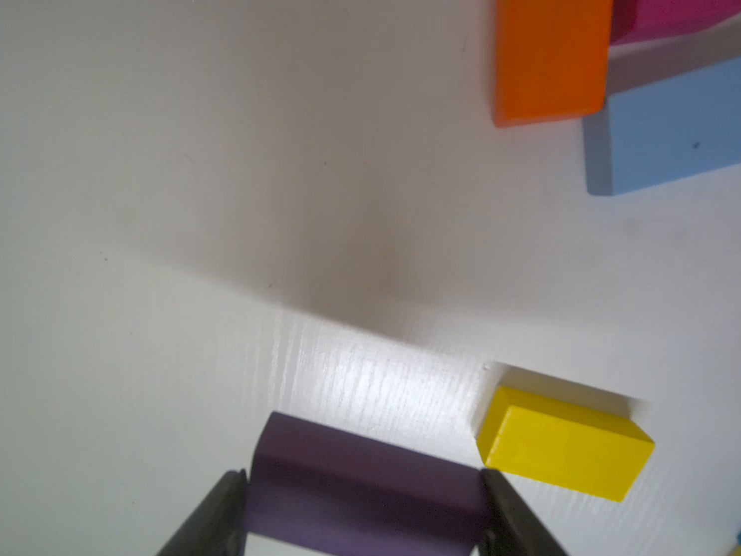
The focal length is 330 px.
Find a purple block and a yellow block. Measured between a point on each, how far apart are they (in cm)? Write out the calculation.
Purple block: at (355, 497), depth ≈ 7.9 cm
Yellow block: at (561, 443), depth ≈ 13.2 cm
Gap across the image ≈ 8.1 cm
Depth gap = 13.2 − 7.9 = 5.3 cm
Distance = √(gap across the image² + depth gap²) = √(8.1² + 5.3²) = 9.7 cm
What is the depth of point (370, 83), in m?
0.11
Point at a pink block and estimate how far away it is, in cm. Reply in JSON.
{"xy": [644, 19], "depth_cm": 9.4}
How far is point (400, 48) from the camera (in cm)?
11.1
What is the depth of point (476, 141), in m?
0.12
